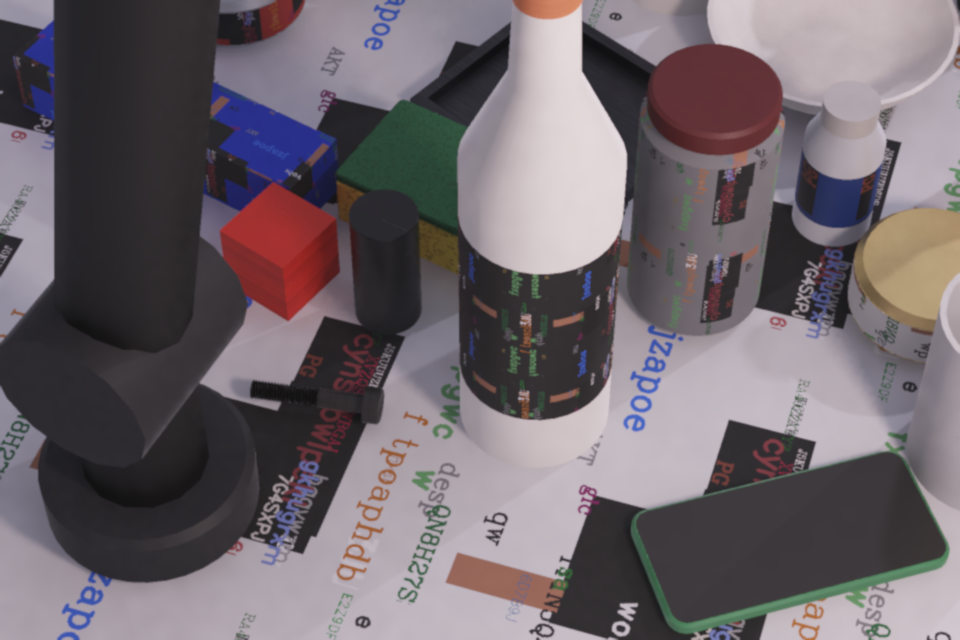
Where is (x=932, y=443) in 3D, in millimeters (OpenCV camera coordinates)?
(220, 60, 1091)

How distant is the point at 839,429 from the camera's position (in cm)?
114.0

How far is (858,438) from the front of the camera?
1.14 metres

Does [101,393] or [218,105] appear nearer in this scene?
[101,393]

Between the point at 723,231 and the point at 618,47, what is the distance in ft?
0.75

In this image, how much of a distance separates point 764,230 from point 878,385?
0.341ft

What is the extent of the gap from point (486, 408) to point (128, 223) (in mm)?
265

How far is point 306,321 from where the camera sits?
3.886 feet

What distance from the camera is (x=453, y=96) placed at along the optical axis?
1.29m

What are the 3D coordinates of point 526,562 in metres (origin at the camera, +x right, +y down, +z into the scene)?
(0.023, 0.118, 1.089)

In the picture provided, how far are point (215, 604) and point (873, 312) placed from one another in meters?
0.37

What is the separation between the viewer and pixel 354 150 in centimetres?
121.3

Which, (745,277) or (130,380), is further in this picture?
(745,277)

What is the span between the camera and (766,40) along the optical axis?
1314 mm

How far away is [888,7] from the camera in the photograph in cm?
131.8

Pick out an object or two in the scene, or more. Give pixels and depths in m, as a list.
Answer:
- jar [704, 188]: 1.083 m
- block [281, 250]: 1.159 m

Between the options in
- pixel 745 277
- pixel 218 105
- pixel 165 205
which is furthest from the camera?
pixel 218 105

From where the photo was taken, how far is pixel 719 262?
1126 millimetres
